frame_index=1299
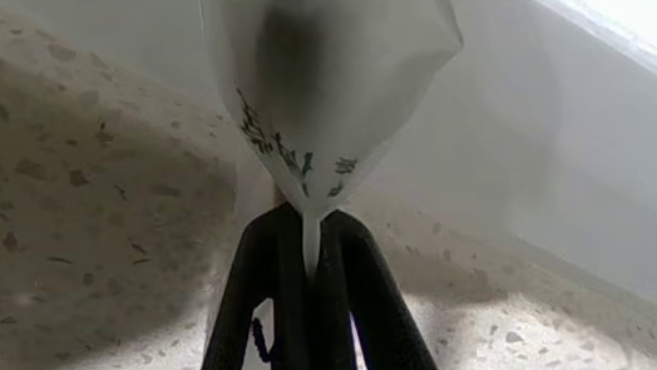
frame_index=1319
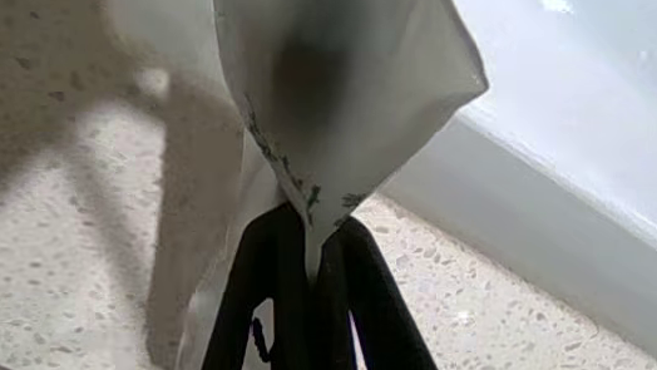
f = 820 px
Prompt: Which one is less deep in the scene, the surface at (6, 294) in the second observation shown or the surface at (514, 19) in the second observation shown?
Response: The surface at (6, 294) in the second observation shown.

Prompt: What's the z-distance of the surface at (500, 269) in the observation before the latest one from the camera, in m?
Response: 0.164 metres.

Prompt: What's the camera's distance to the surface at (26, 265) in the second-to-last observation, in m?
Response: 0.153 metres.

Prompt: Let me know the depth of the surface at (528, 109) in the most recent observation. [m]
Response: 0.417 metres.

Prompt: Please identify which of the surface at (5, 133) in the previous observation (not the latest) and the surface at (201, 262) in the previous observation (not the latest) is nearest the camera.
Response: The surface at (5, 133) in the previous observation (not the latest).

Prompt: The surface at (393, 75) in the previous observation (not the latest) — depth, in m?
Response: 0.135 metres.

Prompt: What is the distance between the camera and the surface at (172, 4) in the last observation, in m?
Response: 0.228 metres.

